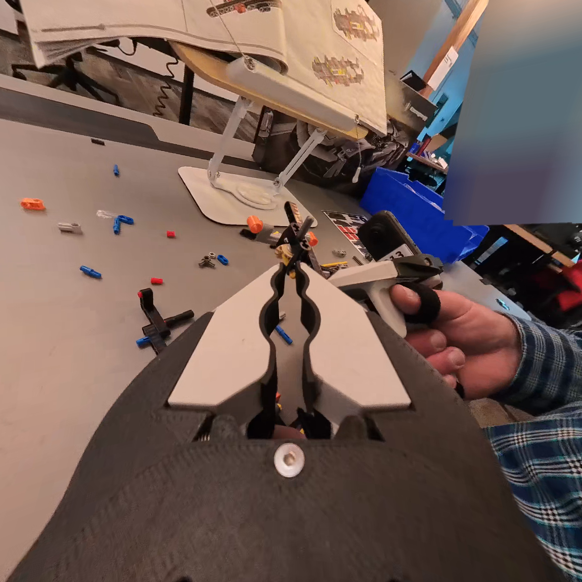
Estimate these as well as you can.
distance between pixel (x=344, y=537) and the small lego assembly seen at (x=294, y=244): 12.8 centimeters
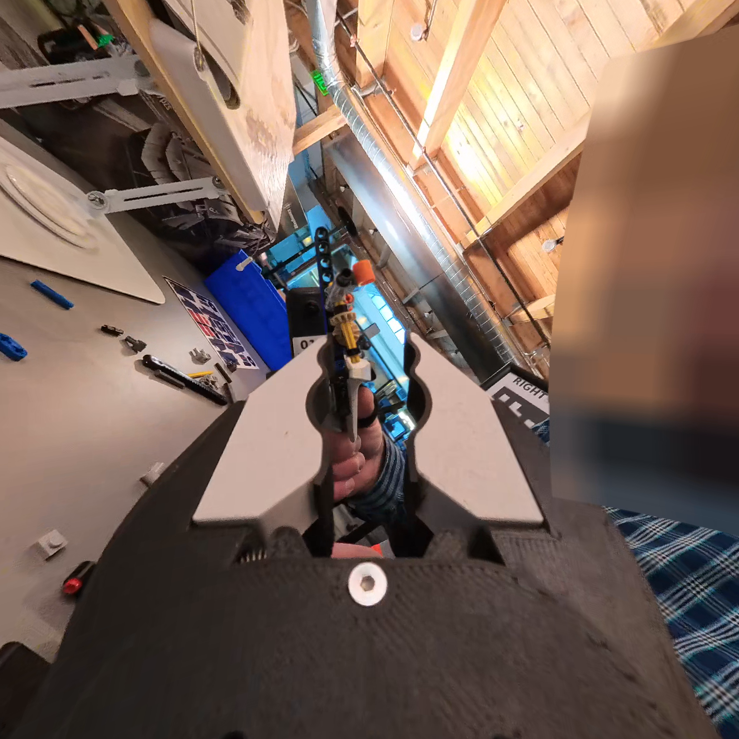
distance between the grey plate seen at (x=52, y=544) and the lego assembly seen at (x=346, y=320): 15.3 centimeters
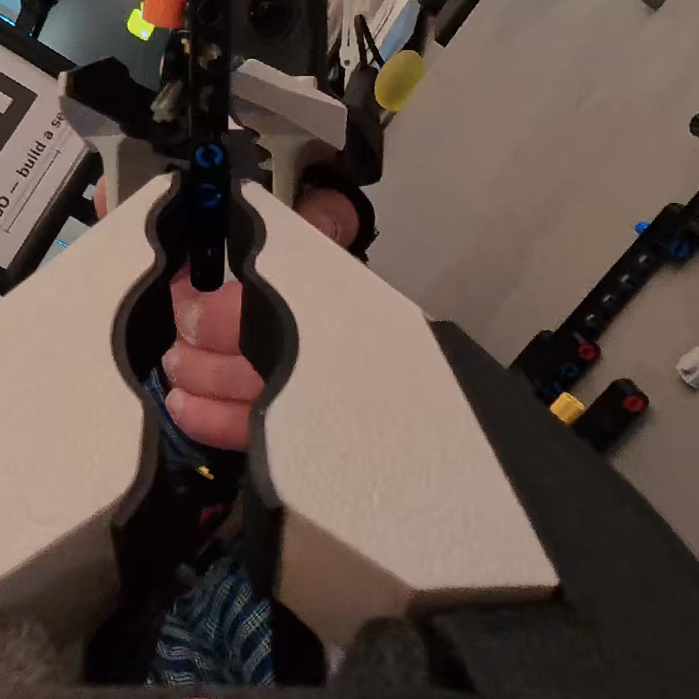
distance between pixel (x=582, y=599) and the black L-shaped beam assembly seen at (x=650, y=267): 19.2 centimeters
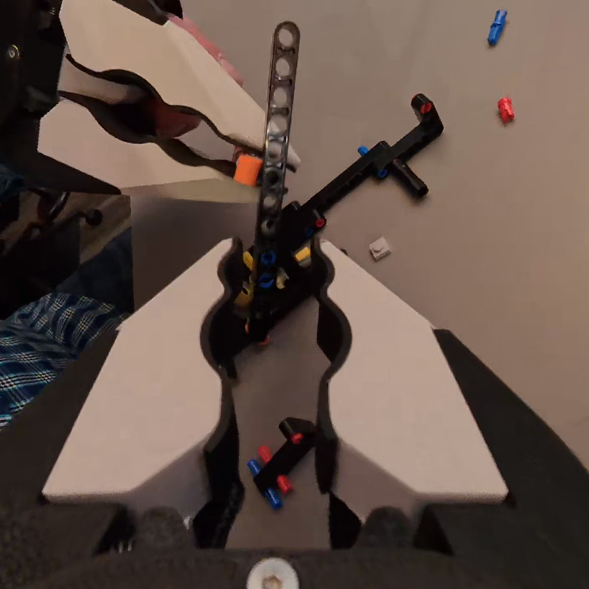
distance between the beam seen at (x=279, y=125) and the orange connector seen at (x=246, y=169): 1.7 centimeters
